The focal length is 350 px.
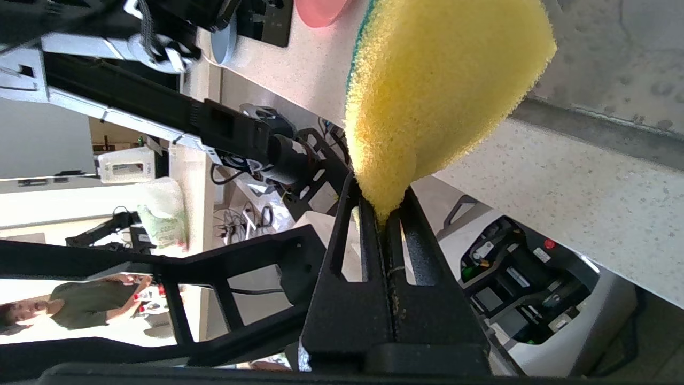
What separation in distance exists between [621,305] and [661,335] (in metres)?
0.153

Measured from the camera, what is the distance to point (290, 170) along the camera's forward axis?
0.658 m

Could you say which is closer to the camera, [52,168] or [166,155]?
[52,168]

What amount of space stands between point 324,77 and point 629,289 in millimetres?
853

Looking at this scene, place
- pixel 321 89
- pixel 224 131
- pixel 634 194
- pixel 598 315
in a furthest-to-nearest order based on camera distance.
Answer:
pixel 598 315 → pixel 321 89 → pixel 224 131 → pixel 634 194

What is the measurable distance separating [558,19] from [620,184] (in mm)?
224

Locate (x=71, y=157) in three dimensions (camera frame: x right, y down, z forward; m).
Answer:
(-1.172, -0.154, 1.464)

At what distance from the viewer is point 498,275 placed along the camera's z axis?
103.2cm

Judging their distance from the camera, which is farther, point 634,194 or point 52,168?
point 52,168

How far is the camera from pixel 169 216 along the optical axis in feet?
5.170

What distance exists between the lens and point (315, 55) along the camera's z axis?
67.1cm

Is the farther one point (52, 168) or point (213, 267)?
point (52, 168)

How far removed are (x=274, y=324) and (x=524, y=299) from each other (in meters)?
0.927

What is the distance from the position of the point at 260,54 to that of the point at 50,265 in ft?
2.454

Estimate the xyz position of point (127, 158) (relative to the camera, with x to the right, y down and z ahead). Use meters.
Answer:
(-1.147, -0.184, 1.807)

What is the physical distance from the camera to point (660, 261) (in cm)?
29.2

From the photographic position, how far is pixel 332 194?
65.9cm

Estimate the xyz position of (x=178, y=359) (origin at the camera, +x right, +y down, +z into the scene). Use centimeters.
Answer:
(-10.9, 11.0, 22.5)

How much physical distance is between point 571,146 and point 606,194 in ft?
0.181

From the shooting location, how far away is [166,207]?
1.568m

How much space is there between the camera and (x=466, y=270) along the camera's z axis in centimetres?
117.2

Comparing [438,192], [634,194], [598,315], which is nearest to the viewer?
[634,194]

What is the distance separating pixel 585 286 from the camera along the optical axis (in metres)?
0.956
